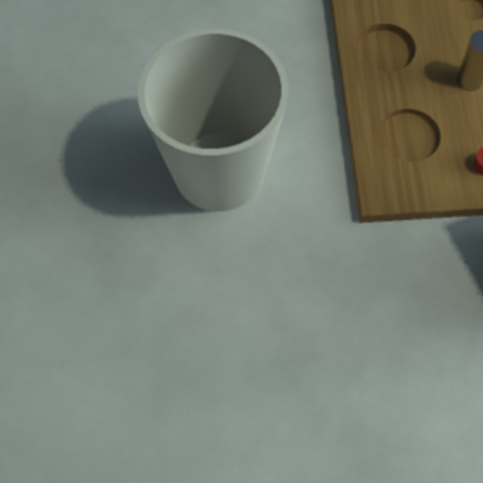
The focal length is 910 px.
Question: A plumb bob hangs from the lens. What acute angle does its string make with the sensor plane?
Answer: 66°

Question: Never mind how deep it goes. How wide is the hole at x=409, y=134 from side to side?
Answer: 32 millimeters

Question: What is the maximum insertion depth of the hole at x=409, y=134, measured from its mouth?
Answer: 5 millimeters

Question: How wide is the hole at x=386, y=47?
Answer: 32 millimeters

